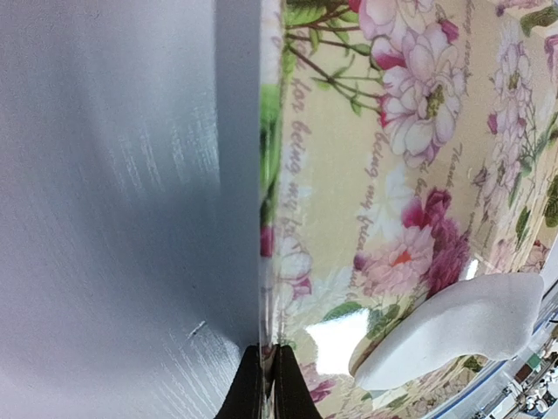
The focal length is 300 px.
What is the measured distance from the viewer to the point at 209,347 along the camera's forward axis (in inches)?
3.68

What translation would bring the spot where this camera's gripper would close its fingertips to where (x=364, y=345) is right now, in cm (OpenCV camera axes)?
(3.9, 0.8, 2.0)

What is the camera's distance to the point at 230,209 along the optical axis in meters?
0.072

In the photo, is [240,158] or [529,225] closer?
[240,158]

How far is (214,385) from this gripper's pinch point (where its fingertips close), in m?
0.034

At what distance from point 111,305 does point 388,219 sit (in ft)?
0.287

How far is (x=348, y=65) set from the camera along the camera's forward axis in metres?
0.062

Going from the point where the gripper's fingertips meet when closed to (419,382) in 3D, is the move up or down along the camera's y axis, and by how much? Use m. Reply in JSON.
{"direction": "down", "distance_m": 0.078}

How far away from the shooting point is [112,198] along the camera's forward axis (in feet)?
0.212

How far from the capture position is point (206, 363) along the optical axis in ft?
0.317

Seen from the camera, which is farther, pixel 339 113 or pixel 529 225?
pixel 529 225

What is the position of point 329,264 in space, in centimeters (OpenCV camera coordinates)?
(1.7, 1.7, 8.5)

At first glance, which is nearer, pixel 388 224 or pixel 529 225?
pixel 388 224

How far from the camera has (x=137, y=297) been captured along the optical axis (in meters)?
0.077

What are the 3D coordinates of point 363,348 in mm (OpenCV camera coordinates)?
(40, 63, 114)

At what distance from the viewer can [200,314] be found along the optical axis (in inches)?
3.38

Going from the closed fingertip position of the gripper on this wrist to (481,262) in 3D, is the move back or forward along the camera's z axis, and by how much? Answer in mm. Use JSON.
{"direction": "forward", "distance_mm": 29}

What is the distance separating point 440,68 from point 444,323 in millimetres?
106

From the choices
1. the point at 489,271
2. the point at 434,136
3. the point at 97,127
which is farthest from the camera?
the point at 489,271

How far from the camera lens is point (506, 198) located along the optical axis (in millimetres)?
109

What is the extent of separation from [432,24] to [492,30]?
3.3 centimetres

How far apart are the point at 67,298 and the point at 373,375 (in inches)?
5.20

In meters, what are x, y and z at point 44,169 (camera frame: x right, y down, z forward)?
(-0.054, -0.008, 0.056)

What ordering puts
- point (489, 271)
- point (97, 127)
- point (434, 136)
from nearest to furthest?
point (97, 127) < point (434, 136) < point (489, 271)

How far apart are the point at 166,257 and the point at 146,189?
0.020 metres

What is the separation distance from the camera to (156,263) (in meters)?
0.075

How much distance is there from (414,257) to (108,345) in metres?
0.111
